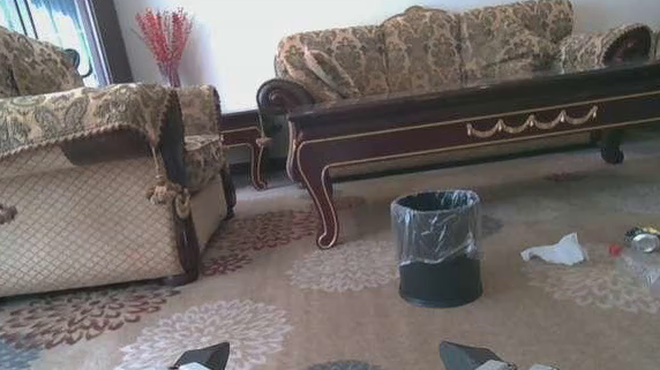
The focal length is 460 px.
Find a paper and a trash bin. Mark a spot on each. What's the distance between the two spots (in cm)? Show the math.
Paper: pixel (568, 253), depth ≈ 132.0 cm
Trash bin: pixel (434, 223), depth ≈ 110.6 cm
Difference in the image plane ≈ 45.6 cm
Depth difference = 132.0 − 110.6 = 21.4 cm
Total distance = √(difference in the image plane² + depth difference²) = √(45.6² + 21.4²) = 50.4 cm
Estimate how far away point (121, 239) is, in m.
1.498
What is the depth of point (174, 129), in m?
1.452
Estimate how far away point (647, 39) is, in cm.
256.4
